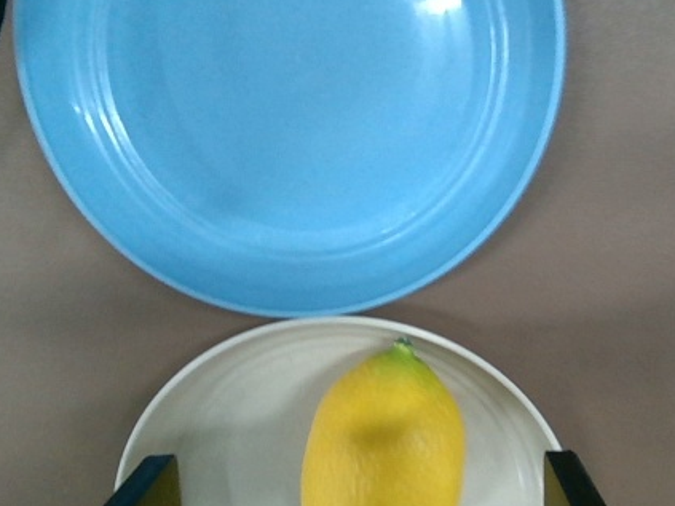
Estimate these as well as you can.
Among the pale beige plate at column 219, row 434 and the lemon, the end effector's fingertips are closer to the lemon.
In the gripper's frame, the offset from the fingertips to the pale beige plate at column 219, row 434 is 7.0 cm to the left, 4.0 cm down and 10.5 cm forward.
